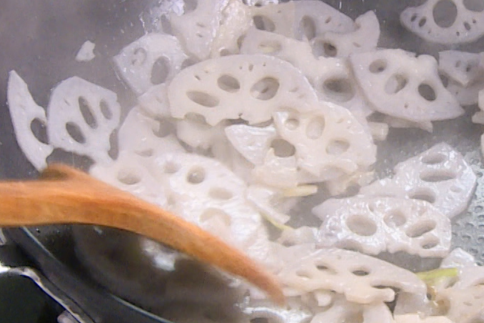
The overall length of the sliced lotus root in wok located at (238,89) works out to 59 millimeters.
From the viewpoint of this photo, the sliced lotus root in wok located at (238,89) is 580 millimeters away.
